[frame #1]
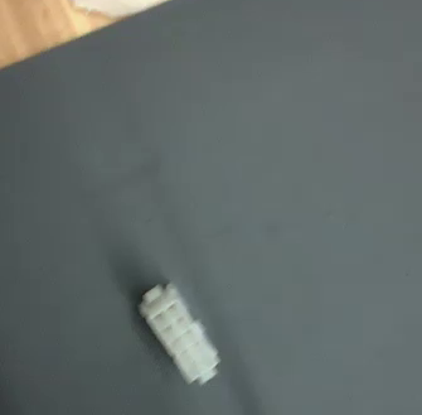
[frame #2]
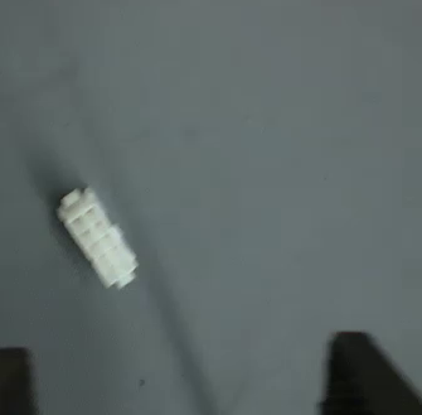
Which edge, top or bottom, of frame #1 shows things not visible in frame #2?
top
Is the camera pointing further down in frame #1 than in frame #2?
no
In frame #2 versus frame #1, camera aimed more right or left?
right
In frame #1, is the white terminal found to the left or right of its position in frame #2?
right
